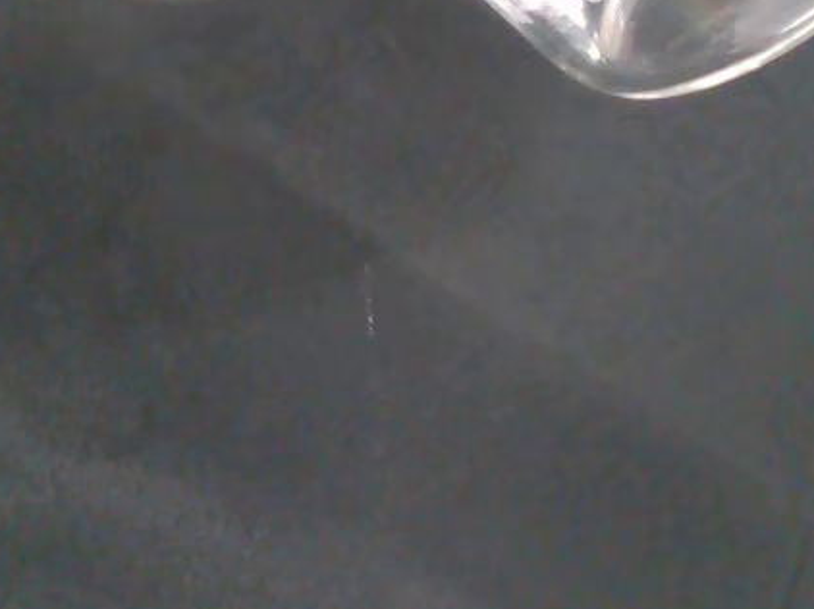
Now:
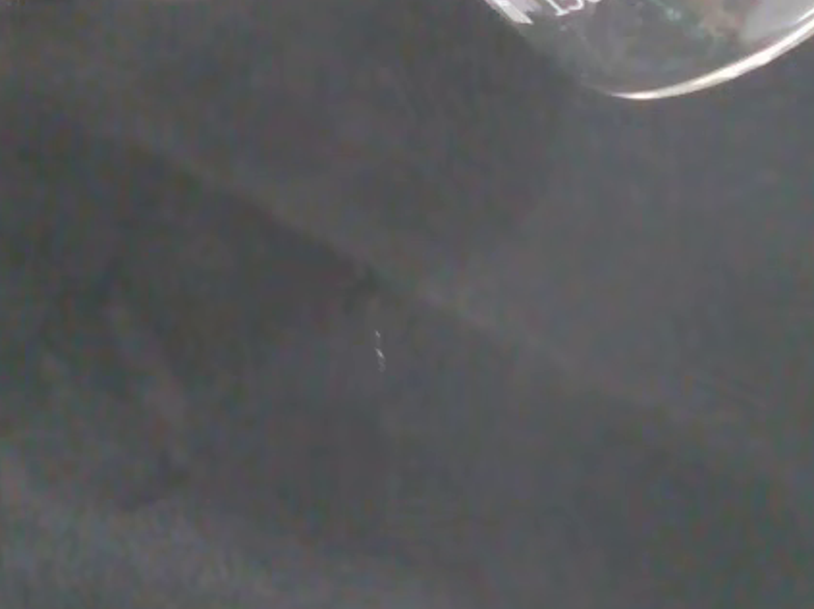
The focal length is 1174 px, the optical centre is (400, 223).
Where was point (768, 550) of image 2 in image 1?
[730, 538]
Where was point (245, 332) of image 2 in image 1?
[238, 287]
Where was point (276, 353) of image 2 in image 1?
[268, 311]
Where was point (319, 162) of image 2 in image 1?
[320, 123]
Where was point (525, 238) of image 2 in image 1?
[516, 215]
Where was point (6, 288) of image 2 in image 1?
[2, 224]
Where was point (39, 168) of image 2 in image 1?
[42, 105]
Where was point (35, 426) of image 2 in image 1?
[23, 367]
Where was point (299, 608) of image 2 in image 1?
[277, 567]
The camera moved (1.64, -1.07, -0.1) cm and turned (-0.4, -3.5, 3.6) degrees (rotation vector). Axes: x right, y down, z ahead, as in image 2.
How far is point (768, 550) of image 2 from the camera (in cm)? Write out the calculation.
In image 1: (730, 538)
Lens distortion: small
Corrected for the turn = (730, 538) rotated by (0.4, 3.5, -3.6) degrees = (828, 511)
Shift in x = 828 - 768 = 60 px
Pixels from centre = 828 - 400 = 428 px
Depth = (focal length * move right - pixels from centre * move ahead) / shift = (1174 * 1.64 - 428 * (-0.1)) / 60 = (1925.36 - (-42.8)) / 60 = 1968.16 / 60 = 32.8 cm
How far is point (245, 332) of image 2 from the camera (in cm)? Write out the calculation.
In image 1: (238, 287)
Lens distortion: small
Corrected for the turn = (238, 287) rotated by (0.4, 3.5, -3.6) degrees = (315, 286)
Shift in x = 315 - 245 = 70 px
Pixels from centre = 315 - 400 = -85 px
Depth = (focal length * move right - pixels from centre * move ahead) / shift = (1174 * 1.64 - (-85) * (-0.1)) / 70 = (1925.36 - 8.5) / 70 = 1916.86 / 70 = 27.4 cm
